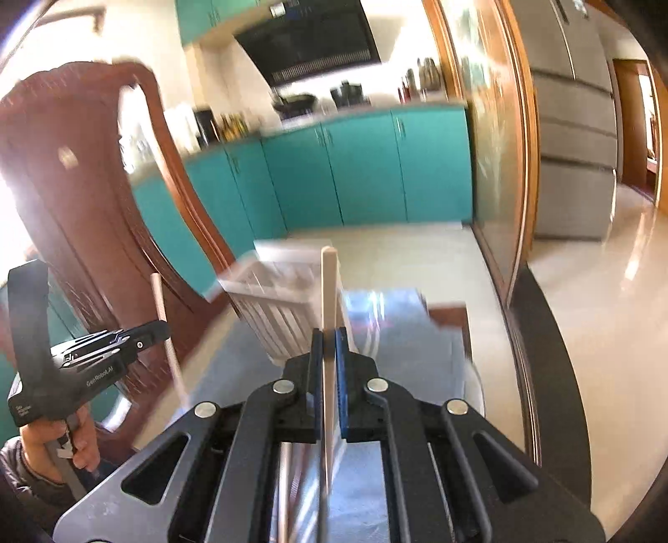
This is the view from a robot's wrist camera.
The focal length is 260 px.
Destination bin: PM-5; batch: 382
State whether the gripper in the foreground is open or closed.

It is nearly closed, gripping a thin stick.

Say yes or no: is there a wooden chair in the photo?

Yes, there is.

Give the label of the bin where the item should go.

PM-5

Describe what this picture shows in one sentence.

A black gripper holds a thin, light-coloured stick upright in front of a pale slatted basket on a table, with a carved wooden chair and teal kitchen cabinets around it.

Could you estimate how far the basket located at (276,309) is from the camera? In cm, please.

29.5 cm.

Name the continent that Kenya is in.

Africa

